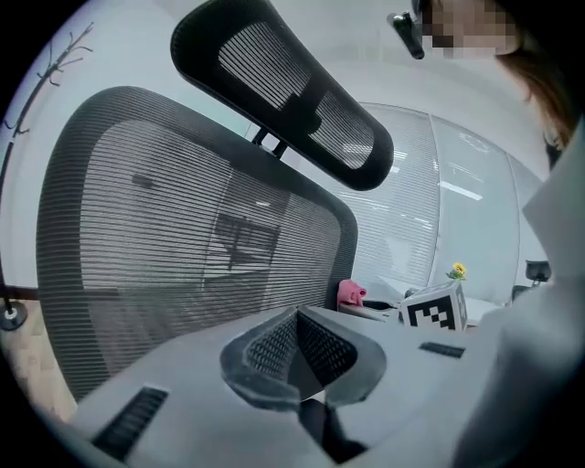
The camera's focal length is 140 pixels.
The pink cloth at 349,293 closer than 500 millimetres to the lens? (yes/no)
yes

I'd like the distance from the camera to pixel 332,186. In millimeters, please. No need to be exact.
1008 millimetres

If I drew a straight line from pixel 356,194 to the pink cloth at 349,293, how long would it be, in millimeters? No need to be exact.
896 millimetres

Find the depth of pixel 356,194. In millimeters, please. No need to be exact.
937 millimetres

